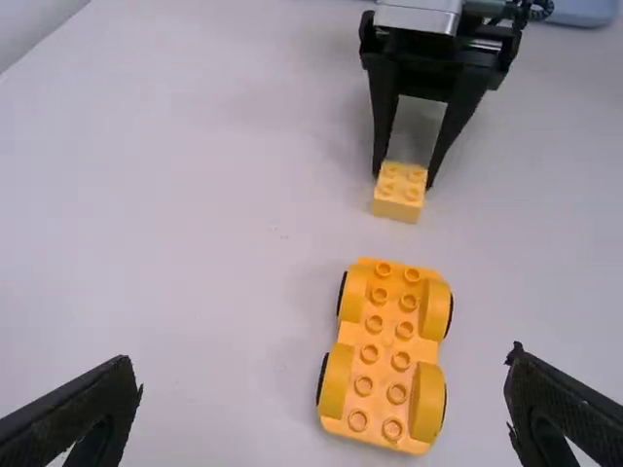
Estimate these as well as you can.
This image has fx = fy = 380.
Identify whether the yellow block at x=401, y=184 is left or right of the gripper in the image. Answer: right
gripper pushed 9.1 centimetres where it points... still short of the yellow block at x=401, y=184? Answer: yes
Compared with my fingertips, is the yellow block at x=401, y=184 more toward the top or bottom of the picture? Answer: top
